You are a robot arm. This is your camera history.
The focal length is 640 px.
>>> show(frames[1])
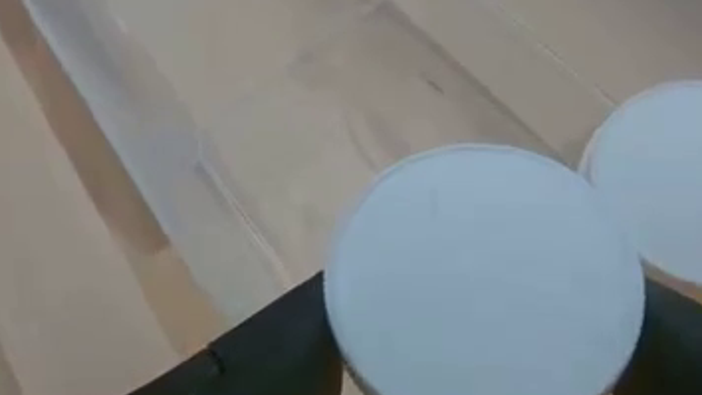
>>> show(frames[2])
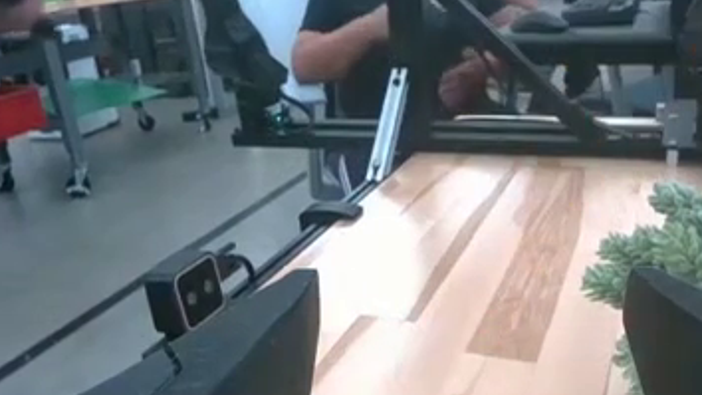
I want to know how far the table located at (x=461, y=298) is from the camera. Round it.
19 inches
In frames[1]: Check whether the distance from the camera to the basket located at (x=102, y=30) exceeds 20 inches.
No
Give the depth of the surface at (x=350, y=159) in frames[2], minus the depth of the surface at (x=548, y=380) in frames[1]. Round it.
31 inches
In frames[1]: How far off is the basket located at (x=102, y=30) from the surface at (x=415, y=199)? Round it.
8 inches
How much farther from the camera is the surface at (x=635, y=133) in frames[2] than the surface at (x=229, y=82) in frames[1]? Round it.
19 inches
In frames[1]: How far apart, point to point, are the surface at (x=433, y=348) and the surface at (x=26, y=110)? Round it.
9 inches
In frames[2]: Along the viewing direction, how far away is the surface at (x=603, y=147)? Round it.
29 inches
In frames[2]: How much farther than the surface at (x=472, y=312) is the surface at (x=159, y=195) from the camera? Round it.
116 inches
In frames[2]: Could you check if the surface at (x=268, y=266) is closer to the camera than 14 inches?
No
